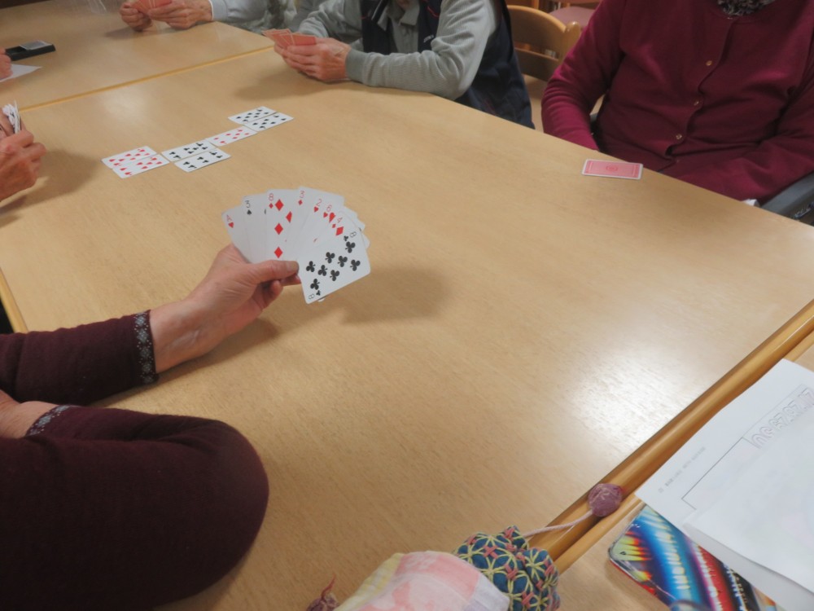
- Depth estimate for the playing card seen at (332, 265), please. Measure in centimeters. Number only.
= 81.7
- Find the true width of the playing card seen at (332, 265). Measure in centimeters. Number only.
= 5.1
